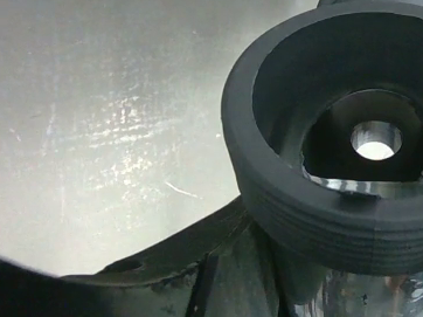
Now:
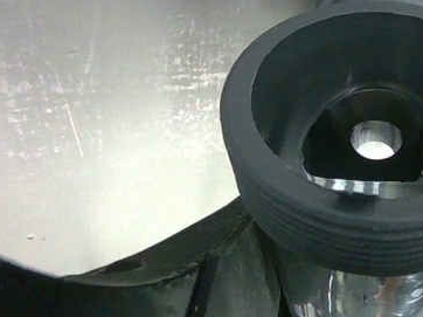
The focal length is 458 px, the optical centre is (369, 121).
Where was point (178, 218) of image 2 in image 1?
hidden
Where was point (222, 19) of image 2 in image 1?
[173, 69]
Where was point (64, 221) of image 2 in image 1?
hidden
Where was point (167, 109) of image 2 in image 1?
[126, 159]
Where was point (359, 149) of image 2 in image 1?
moved
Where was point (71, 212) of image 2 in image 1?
hidden
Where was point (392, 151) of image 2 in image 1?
moved
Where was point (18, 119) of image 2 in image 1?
out of view
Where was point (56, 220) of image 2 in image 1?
hidden
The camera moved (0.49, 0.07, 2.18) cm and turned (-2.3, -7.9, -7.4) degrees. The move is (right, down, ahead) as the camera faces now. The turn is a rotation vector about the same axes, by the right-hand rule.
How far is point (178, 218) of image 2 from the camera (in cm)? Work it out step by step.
In image 1: hidden, so can't triangulate
Depth ≈ 23.5 cm
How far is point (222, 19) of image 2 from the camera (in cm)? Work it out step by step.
In image 1: (173, 69)
Lens distortion: small
Without the rotation = (173, 69) rotated by (2.3, 7.9, 7.4) degrees = (252, 33)
Shift in x = 252 − 222 = 30 px
Pixels from centre = 252 − 369 = -117 px
Depth = (focal length × move right − pixels from centre × move ahead) / shift = (458 × 0.49 − (-117) × 2.18) / 30 = (224.42 − (-255.06)) / 30 = 479.48 / 30 = 16.0 cm
